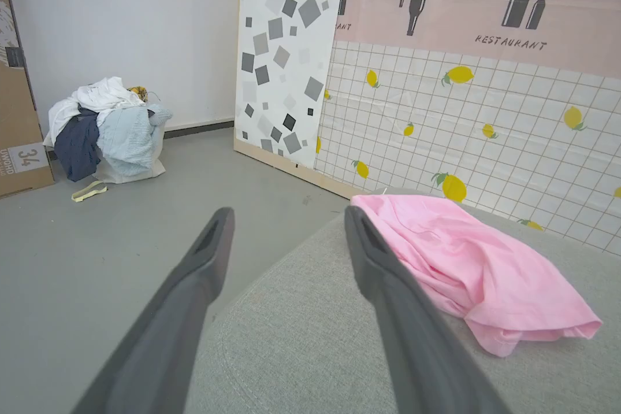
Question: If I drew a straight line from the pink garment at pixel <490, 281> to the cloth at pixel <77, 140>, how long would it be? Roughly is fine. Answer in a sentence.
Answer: As the crow flies, the pink garment at pixel <490, 281> to the cloth at pixel <77, 140> is 122 cm.

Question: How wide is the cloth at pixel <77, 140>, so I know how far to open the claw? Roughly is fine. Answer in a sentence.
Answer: The estimated width of the cloth at pixel <77, 140> is 15 cm.

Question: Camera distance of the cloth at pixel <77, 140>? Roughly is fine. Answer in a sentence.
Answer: The distance between the camera and the cloth at pixel <77, 140> comes out to 102 cm.

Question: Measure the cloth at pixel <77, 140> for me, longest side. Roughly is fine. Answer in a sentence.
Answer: The object referred to as the cloth at pixel <77, 140> is roughly 24 cm long.

